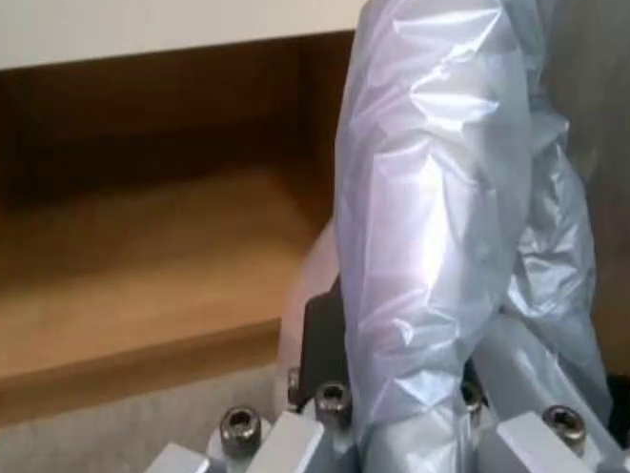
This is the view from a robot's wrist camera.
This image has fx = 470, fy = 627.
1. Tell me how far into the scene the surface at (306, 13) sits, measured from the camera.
~31.0 centimeters
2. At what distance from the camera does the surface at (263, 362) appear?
~50.3 centimeters
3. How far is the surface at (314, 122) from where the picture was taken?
~58.5 centimeters
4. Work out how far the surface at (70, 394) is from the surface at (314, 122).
~35.3 centimeters
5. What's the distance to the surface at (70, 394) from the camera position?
~46.4 centimeters
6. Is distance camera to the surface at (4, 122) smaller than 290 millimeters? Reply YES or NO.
NO
